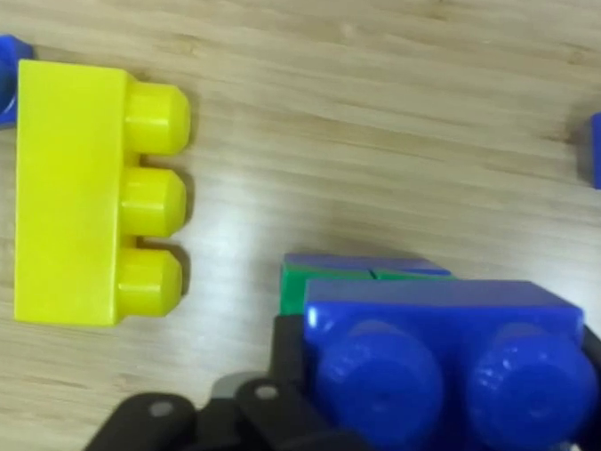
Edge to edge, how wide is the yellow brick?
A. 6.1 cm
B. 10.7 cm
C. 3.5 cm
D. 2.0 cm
A.
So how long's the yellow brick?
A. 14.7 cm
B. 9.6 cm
B.
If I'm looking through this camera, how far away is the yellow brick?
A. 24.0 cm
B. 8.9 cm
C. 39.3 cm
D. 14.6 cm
A.
